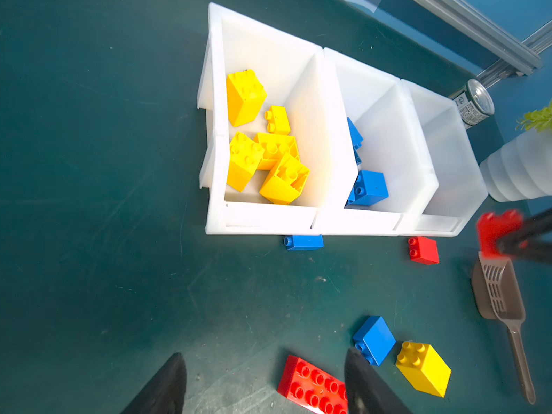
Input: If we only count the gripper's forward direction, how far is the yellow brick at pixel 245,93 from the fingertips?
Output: 0.20 meters
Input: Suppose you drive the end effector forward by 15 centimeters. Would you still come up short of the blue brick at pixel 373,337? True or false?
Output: false
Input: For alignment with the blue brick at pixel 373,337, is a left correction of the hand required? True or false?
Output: false
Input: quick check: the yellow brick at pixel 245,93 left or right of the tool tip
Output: left
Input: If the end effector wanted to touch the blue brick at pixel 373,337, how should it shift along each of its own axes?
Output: right 0.12 meters / down 0.13 meters / forward 0.11 meters
